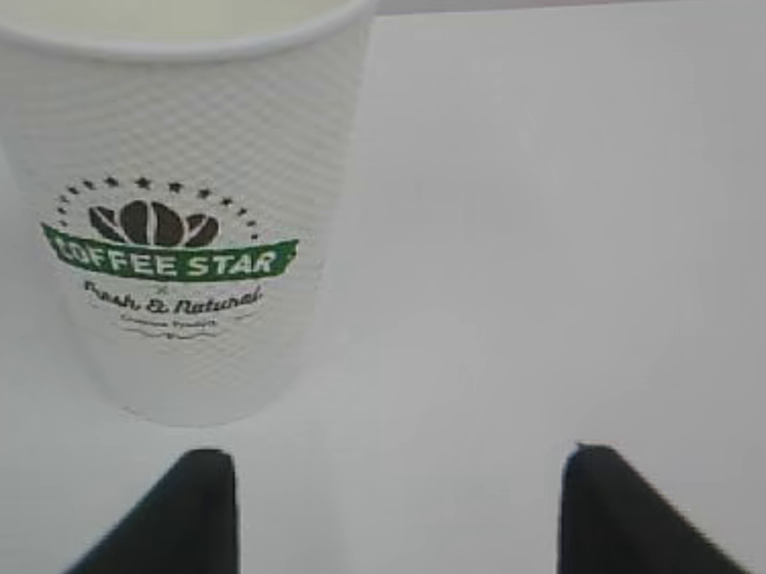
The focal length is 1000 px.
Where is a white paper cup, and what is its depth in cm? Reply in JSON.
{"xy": [164, 17], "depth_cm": 24.9}
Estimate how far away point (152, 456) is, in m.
0.25
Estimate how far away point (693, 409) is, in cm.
26.8
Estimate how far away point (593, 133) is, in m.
0.37
